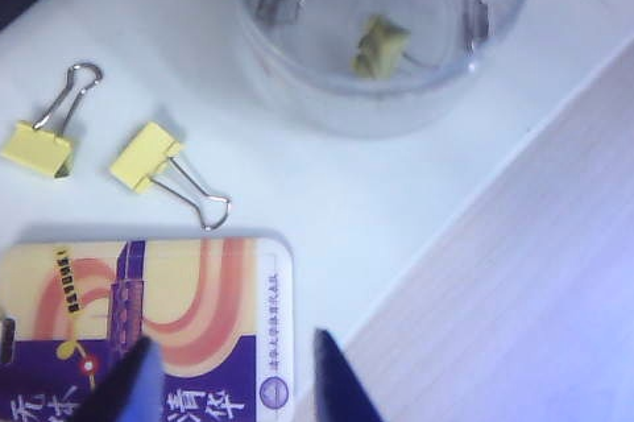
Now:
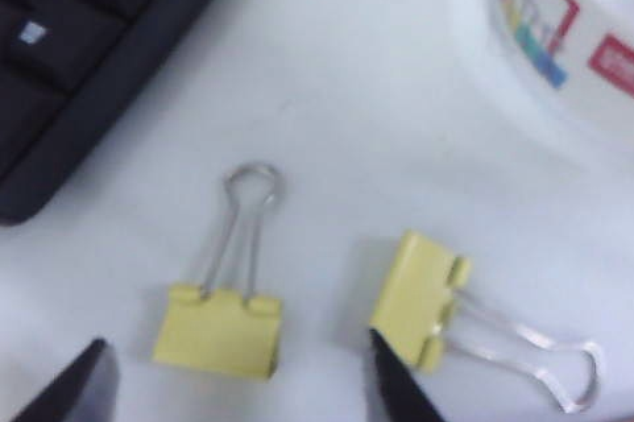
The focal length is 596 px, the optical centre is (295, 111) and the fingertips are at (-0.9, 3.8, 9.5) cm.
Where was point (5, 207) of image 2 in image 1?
out of view
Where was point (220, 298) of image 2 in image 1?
[44, 133]
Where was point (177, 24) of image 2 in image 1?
out of view
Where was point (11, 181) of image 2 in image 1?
out of view
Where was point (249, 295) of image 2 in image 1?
[58, 134]
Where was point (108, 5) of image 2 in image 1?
out of view
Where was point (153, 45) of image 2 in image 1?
out of view
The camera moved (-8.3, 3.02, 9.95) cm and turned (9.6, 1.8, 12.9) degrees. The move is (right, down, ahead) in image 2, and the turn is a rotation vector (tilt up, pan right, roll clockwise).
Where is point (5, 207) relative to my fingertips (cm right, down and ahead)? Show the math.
In image 1: out of view, so can't triangulate
Depth by eye ≈ 14.1 cm
Right of the camera = (x - centre x) × depth / focal length = (5 - 295) × 14.1 / 596 = -6.9 cm
Down from the camera = (y - centre y) × depth / focal length = (207 - 111) × 14.1 / 596 = 2.3 cm
Offset = (right, down, depth) - fingertips = (-6.9, 2.3, 14.1) - (-0.9, 3.8, 9.5) = (-6.0, -1.5, 4.6) cm
Between the fingers? no
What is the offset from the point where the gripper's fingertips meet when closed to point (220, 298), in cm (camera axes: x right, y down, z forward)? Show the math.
In image 1: (44, 133)
Lens distortion: small
With the camera's turn undone = (44, 133) rotated by (-9.6, -1.8, -12.9) degrees = (37, 296)
Disparity in x = 37 - 220 = -183 px
Pixels from centre = 37 - 295 = -258 px
Depth = (focal length × move right - pixels from centre × move ahead) / disparity = (596 × (-8.3) - (-258) × 9.95) / (-183) = (-4946.8 - (-2567.1)) / (-183) = -2379.7 / (-183) = 13.0 cm
Right of the camera = (x - centre x) × depth / focal length = (220 - 295) × 13.0 / 596 = -1.6 cm
Down from the camera = (y - centre y) × depth / focal length = (298 - 111) × 13.0 / 596 = 4.1 cm
Offset = (right, down, depth) - fingertips = (-1.6, 4.1, 13.0) - (-0.9, 3.8, 9.5) = (-0.7, 0.3, 3.5) cm
Between the fingers? no
